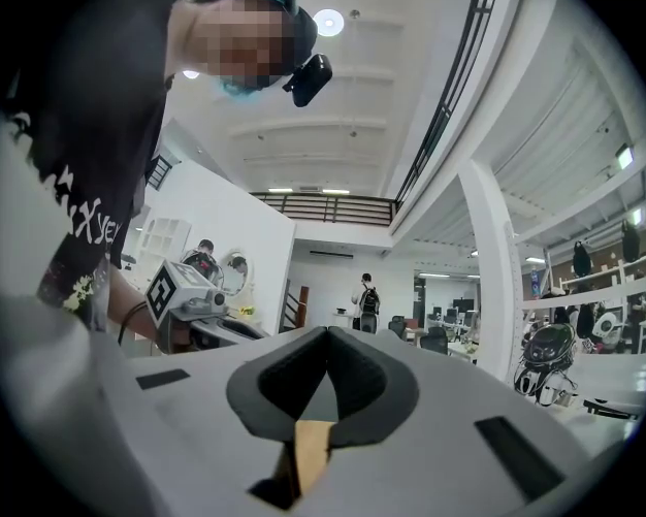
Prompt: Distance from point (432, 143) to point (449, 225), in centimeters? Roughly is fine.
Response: Estimated: 148 centimeters.

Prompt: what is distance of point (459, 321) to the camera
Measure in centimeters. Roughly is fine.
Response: 391 centimeters, roughly.

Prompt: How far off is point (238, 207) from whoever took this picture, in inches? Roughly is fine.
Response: Somewhere near 83 inches.

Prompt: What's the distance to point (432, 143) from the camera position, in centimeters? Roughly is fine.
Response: Point (432, 143) sits about 177 centimeters away.

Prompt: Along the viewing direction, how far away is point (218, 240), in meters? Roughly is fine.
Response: I'd say 2.04 meters.

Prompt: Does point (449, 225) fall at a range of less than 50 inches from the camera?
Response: No

